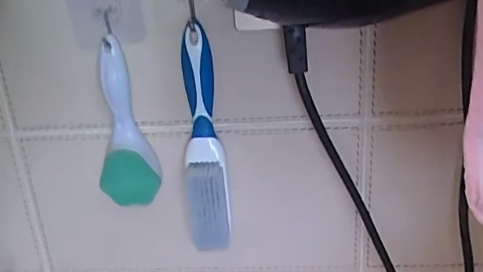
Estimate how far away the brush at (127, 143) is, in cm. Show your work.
Edge pixels: (116, 37), (118, 204)
Real size across the view ≈ 13.5 cm
Apparent size = √((118 - 116)² + (204 - 37)²) = 167 px
Focal length ≈ 520 px
Depth = focal length × real size / apparent size = 520 × 13.5 / 167 = 42.0 cm
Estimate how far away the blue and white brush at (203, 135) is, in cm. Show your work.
Edge pixels: (194, 19), (215, 250)
Real size across the view ≈ 18.5 cm
Apparent size = √((215 - 194)² + (250 - 19)²) = 232 px
Depth = focal length × real size / apparent size = 520 × 18.5 / 232 = 41.5 cm
